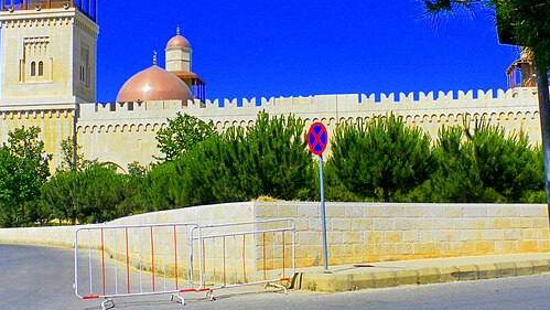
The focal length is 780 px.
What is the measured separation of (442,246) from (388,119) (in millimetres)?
10423

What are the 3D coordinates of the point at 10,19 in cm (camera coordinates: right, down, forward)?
(-1942, -994, 5588)

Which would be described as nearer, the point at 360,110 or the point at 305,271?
the point at 305,271

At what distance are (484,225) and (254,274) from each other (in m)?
4.73

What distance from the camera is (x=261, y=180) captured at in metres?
22.5

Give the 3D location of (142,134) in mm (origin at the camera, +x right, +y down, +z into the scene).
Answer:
(-9451, -1492, 55094)

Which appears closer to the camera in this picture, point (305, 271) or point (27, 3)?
point (305, 271)

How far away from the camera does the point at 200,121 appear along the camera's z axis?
47946 millimetres

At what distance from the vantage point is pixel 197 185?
24.8 metres

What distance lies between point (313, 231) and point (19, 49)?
4956cm

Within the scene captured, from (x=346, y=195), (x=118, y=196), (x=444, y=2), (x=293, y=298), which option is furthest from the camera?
(x=118, y=196)

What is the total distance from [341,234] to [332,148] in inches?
450

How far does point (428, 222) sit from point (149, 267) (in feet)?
16.9

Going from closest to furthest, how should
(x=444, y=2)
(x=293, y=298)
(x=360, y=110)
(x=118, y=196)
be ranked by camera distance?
(x=444, y=2) < (x=293, y=298) < (x=118, y=196) < (x=360, y=110)

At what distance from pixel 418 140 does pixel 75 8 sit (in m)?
38.9

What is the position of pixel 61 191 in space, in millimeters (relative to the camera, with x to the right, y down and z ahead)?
(-10907, 1861, 39243)

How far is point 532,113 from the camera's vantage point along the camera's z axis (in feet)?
167

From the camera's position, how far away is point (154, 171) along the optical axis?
3480cm

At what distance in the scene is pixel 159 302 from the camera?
30.4ft

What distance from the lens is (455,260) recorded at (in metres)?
12.0

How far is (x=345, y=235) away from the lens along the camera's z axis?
458 inches

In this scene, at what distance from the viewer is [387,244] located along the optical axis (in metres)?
12.2

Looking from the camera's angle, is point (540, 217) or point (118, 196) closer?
point (540, 217)
